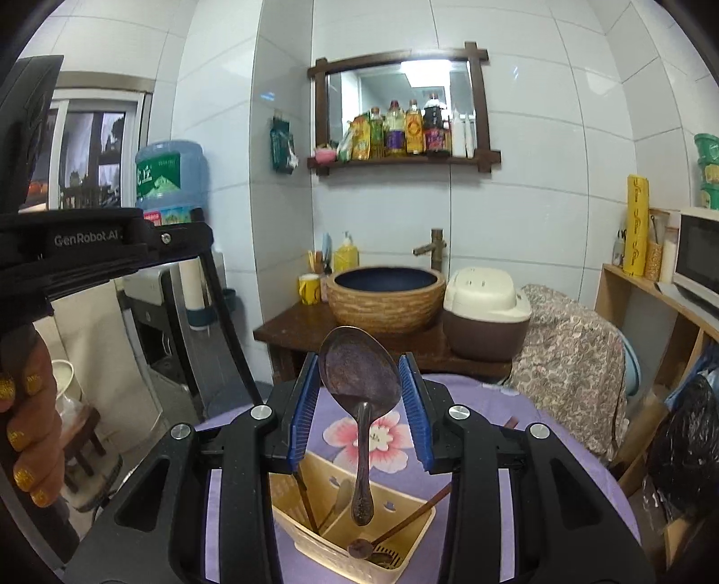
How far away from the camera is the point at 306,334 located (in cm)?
83.1

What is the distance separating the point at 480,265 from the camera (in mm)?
1009

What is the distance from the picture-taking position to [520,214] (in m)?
0.898

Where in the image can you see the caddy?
[410,541]

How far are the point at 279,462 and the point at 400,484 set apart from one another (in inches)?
14.04

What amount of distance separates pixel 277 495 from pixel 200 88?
1264 mm

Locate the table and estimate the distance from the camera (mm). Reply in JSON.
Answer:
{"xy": [550, 418], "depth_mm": 387}

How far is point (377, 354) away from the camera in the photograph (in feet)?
0.384

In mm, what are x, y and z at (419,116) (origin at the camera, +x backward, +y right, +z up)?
(-842, 215, 628)

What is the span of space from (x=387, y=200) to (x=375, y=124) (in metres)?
0.310

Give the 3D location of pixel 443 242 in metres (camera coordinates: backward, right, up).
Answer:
(-0.971, 0.306, 0.172)

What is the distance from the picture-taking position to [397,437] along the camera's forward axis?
0.413m

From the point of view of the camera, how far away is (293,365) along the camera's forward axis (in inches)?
34.37

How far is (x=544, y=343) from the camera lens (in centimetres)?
60.5

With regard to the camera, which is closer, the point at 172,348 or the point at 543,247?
the point at 172,348

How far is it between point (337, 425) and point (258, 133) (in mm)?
883

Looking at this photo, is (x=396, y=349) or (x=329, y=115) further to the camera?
(x=329, y=115)

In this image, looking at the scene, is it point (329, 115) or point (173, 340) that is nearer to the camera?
point (173, 340)

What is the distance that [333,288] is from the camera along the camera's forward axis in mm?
797
